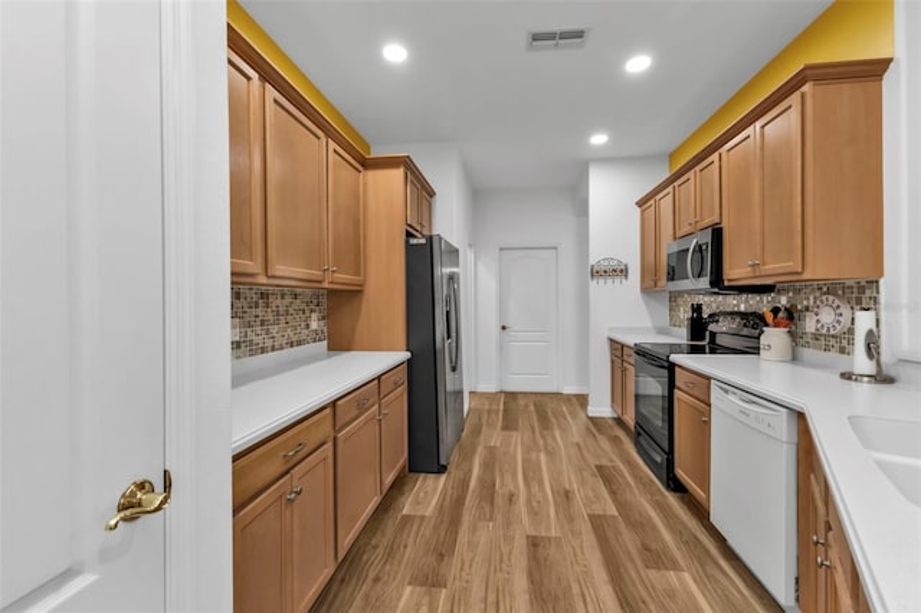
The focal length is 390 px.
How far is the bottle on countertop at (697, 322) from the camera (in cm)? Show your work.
Edges: (697, 302), (696, 341)
Actual size ≈ 34.9 cm
Size in pixels = √((697 − 696)² + (341 − 302)²) = 39 px
Distance = focal length × actual size / size in pixels = 390 × 34.9 / 39 = 349.0 cm
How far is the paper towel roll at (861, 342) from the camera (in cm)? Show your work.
Edges: (864, 310), (864, 375)
Actual size ≈ 29.6 cm
Size in pixels = 375 − 310 = 65 px
Distance = focal length × actual size / size in pixels = 390 × 29.6 / 65 = 177.6 cm
